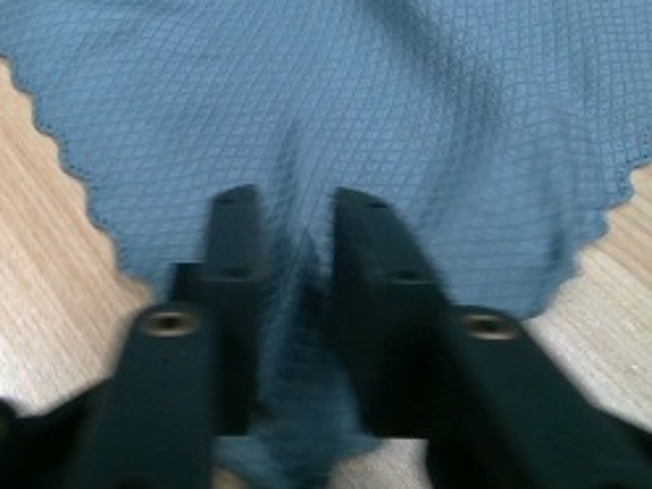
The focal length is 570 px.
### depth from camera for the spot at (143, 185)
Approx. 0.101 m.

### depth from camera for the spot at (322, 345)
Approx. 0.094 m.

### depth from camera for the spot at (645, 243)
Approx. 0.129 m.

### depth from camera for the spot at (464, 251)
Approx. 0.105 m.

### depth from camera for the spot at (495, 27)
Approx. 0.139 m.

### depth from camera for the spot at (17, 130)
Approx. 0.119 m.

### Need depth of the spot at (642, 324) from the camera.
Approx. 0.121 m.

